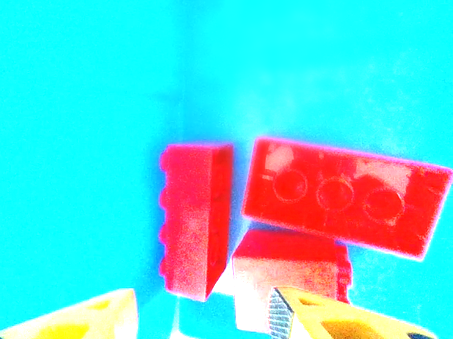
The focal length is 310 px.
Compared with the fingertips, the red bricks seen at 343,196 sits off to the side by 5.5 cm to the right.
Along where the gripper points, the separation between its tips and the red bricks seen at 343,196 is 3.8 cm.
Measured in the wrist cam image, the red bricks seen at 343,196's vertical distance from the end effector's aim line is 1.7 cm up.
